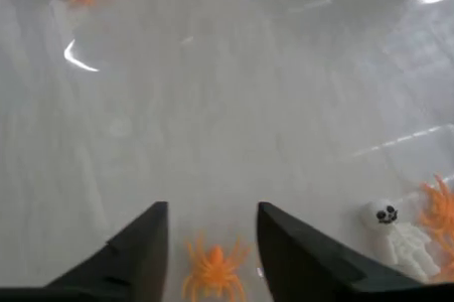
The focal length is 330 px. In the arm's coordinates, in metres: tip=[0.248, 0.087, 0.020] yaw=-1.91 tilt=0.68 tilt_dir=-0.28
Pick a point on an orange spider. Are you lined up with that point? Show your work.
Orange spider: at (214, 274)
Where the gripper would land, going straight down: (218, 232)
Offset right in the picture ≈ -0.001 m
Offset up in the picture ≈ -0.017 m
Picture right, in the arm's axes = (cos(yaw), sin(yaw)) = (cos(-1.91), sin(-1.91)) = (-0.333, -0.943)
Picture up, in the arm's axes = (-sin(yaw), cos(yaw)) = (0.943, -0.333)
Move = offset right × picture right + offset up × picture up = -0.001 × (-0.333, -0.943) + (-0.017) × (0.943, -0.333) = (-0.016, 0.007) m
New position = tip + move = (0.248, 0.087) + (-0.016, 0.007) = (0.232, 0.094) m
Distance to move = √((-0.016)² + 0.007²) = 0.017 m
Lined up (within 0.02 m)? 0.017 < 0.02, so yes
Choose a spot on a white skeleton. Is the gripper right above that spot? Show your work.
White skeleton: at (402, 241)
Where the gripper would land, going straight down: (218, 232)
Offset right in the picture ≈ 0.072 m
Offset up in the picture ≈ -0.004 m
Picture right, in the arm's axes = (cos(yaw), sin(yaw)) = (cos(-1.91), sin(-1.91)) = (-0.333, -0.943)
Picture up, in the arm's axes = (-sin(yaw), cos(yaw)) = (0.943, -0.333)
Move = offset right × picture right + offset up × picture up = 0.072 × (-0.333, -0.943) + (-0.004) × (0.943, -0.333) = (-0.028, -0.067) m
New position = tip + move = (0.248, 0.087) + (-0.028, -0.067) = (0.220, 0.020) m
Distance to move = √((-0.028)² + (-0.067)²) = 0.073 m
Lined up (within 0.02 m)? 0.073 ≥ 0.02, so no
